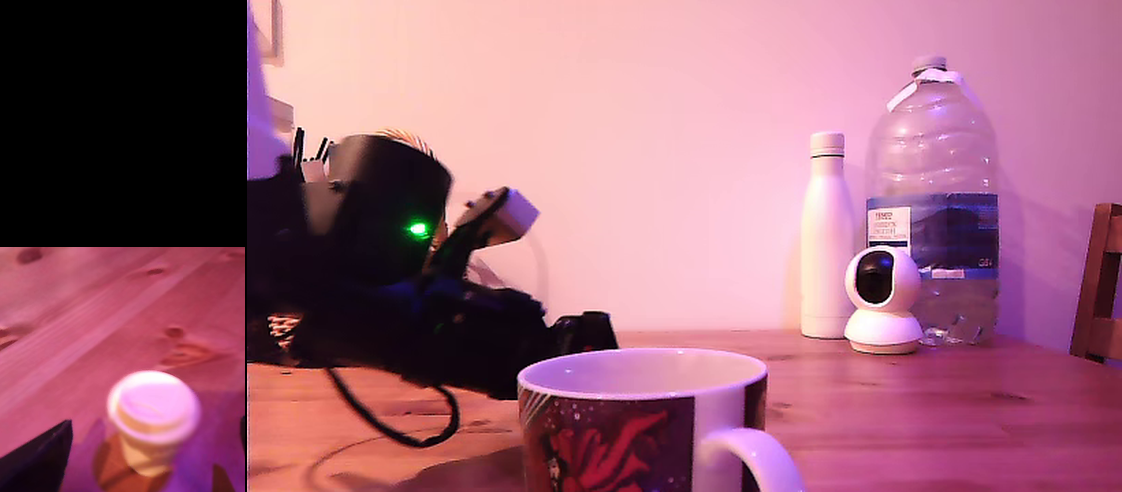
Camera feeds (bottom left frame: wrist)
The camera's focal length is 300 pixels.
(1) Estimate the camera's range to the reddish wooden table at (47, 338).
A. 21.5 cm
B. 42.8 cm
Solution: A
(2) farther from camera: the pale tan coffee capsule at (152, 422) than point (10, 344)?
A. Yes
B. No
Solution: B
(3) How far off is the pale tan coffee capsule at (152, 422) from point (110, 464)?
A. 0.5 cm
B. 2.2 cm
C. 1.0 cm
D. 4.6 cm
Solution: D
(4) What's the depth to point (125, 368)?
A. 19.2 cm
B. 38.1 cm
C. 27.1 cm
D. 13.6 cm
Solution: A
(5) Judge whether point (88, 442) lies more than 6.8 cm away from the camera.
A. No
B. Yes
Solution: B
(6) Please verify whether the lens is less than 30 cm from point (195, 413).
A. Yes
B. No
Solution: A
